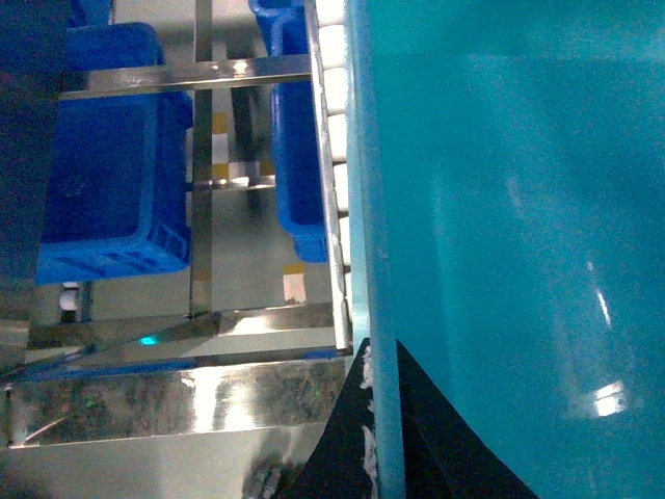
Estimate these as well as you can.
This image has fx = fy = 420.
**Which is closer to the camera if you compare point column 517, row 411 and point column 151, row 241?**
Point column 517, row 411.

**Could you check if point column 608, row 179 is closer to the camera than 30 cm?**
Yes.

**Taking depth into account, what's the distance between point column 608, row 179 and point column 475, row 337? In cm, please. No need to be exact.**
10 cm.

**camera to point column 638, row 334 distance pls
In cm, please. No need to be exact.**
17 cm.

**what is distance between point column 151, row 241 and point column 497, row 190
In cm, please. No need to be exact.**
46 cm.

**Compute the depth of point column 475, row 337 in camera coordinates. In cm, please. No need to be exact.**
17 cm.

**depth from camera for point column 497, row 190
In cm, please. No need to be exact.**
18 cm.

